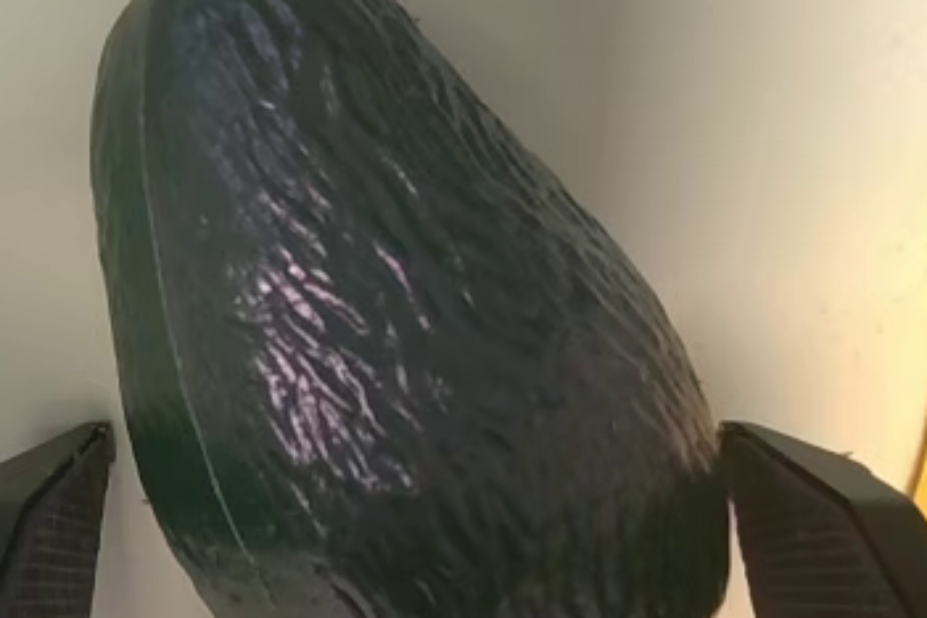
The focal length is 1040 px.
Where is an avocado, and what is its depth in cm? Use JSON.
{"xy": [410, 360], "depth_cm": 8.9}
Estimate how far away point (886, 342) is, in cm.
18.3
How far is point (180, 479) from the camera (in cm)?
9.9
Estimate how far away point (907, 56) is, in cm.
15.9
